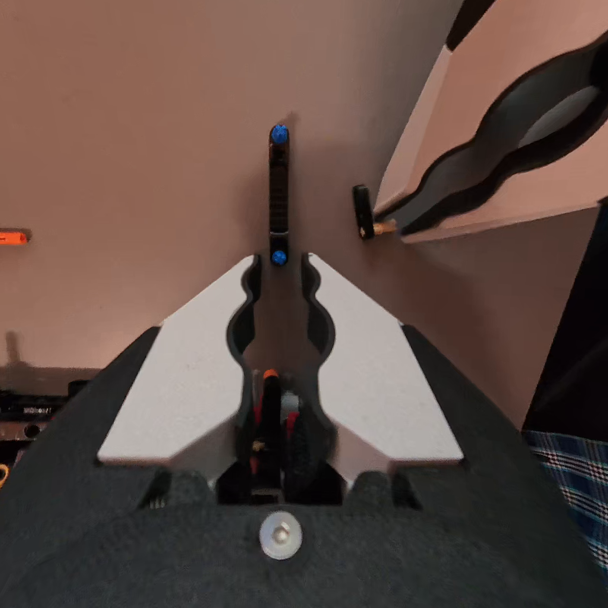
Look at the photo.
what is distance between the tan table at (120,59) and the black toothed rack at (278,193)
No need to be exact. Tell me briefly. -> Roughly 8 cm in a straight line.
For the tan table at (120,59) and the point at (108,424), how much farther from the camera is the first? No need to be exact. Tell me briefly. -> Approximately 6 cm.
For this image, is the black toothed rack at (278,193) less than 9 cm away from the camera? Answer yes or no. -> No.
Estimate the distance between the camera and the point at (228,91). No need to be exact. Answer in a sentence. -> I'd estimate 13 cm.
